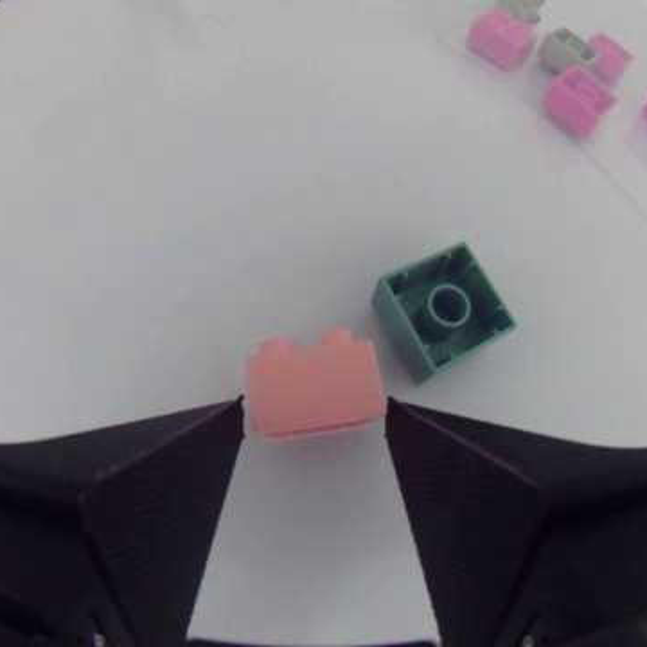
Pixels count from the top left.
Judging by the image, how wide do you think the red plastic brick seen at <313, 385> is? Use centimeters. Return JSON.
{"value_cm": 2.0}
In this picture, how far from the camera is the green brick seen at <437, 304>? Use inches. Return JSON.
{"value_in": 4.8}
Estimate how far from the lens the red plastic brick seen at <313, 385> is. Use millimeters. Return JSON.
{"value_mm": 96}
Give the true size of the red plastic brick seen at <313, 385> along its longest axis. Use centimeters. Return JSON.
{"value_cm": 3.2}
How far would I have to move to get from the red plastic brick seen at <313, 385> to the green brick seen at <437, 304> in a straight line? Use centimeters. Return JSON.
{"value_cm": 5.0}
